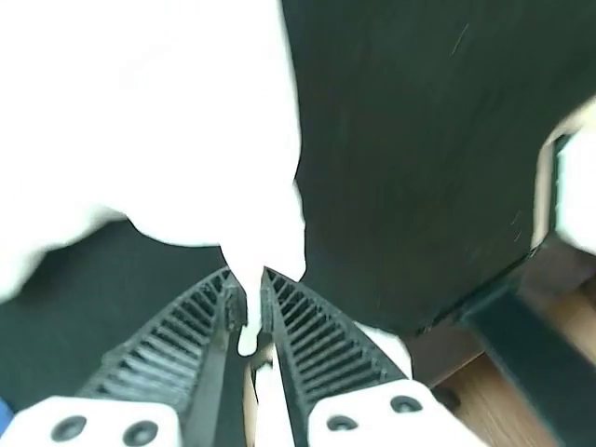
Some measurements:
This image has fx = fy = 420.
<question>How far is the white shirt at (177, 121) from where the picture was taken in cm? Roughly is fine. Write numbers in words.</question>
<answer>twenty-one centimetres</answer>
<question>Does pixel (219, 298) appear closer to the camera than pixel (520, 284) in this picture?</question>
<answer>yes</answer>
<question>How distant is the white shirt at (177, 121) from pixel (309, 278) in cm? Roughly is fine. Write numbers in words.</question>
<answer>twelve centimetres</answer>
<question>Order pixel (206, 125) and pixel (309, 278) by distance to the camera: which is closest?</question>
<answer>pixel (206, 125)</answer>
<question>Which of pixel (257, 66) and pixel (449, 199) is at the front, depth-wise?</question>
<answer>pixel (257, 66)</answer>
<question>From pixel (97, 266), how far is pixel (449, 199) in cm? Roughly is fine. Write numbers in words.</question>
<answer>twenty-one centimetres</answer>
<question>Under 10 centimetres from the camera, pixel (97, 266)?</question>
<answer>no</answer>
